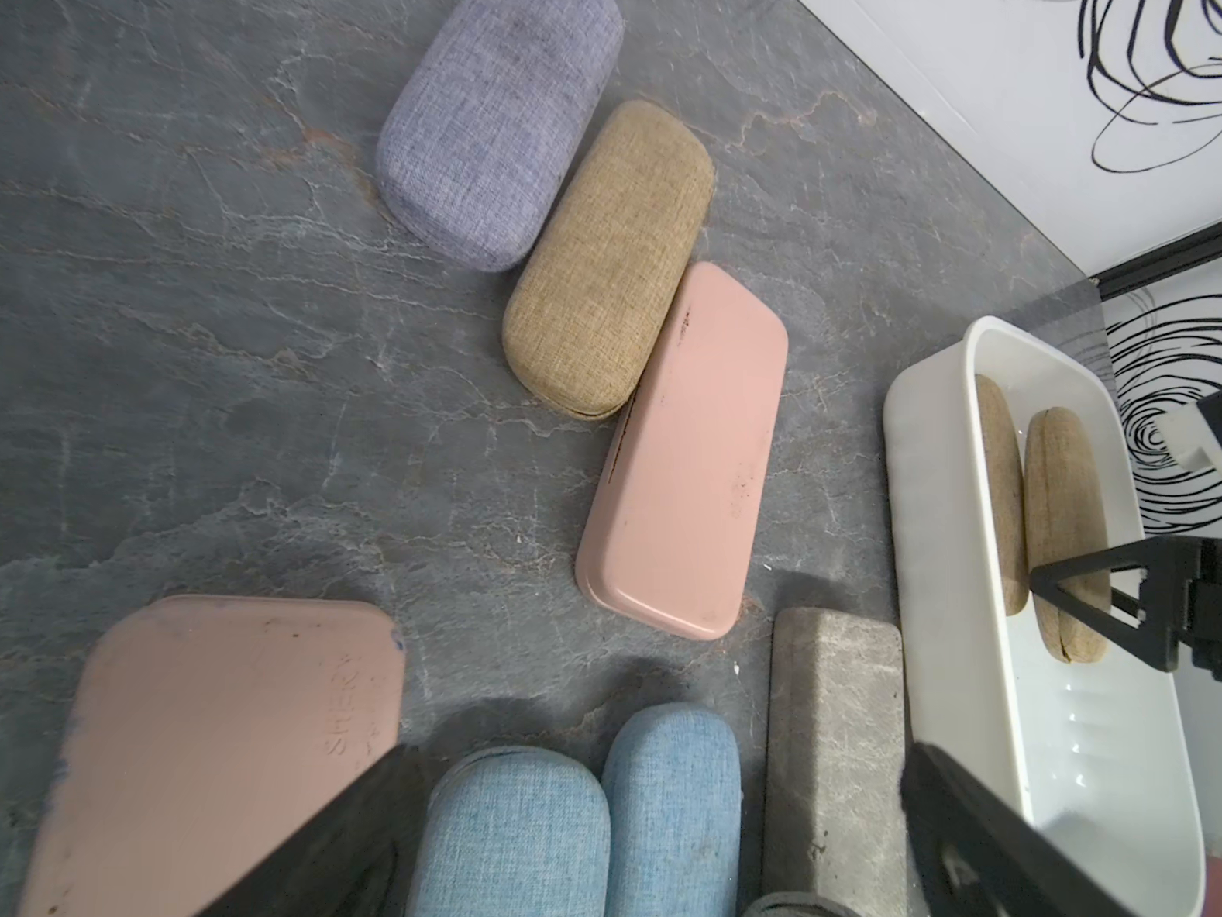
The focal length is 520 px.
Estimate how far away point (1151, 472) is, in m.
0.68
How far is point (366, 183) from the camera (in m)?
0.20
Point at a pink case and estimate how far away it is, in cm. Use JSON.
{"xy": [669, 532], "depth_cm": 21.2}
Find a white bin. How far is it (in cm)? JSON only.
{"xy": [1068, 736], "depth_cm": 41.4}
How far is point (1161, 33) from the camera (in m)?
0.46
